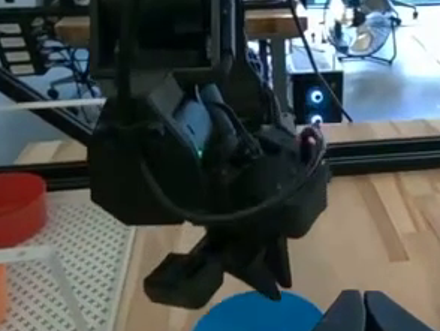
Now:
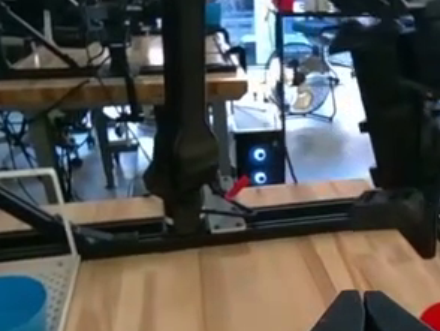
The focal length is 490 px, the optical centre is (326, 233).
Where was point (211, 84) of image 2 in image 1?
[270, 21]
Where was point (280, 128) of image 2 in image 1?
[339, 69]
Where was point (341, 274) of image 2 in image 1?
[401, 215]
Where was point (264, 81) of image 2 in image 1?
[322, 21]
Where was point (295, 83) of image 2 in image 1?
[355, 23]
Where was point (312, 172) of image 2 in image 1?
[369, 117]
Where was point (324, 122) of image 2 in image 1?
[383, 65]
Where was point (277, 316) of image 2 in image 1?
[335, 252]
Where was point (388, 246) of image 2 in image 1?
out of view
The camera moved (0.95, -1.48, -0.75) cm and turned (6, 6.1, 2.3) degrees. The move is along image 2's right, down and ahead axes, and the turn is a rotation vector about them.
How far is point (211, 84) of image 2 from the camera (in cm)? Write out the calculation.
In image 1: (270, 21)
Lens distortion: small
Corrected for the turn = (270, 21) rotated by (-6, -6.1, -2.3) degrees = (212, 80)
Disparity in y = 80 - 84 = -4 px, too small to triangulate
Depth ≈ 163.5 cm
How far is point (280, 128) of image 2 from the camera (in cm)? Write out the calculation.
In image 1: (339, 69)
Lens distortion: small
Corrected for the turn = (339, 69) rotated by (-6, -6.1, -2.3) degrees = (282, 125)
Disparity in y = 125 - 128 = -3 px, too small to triangulate
Depth ≈ 240.5 cm
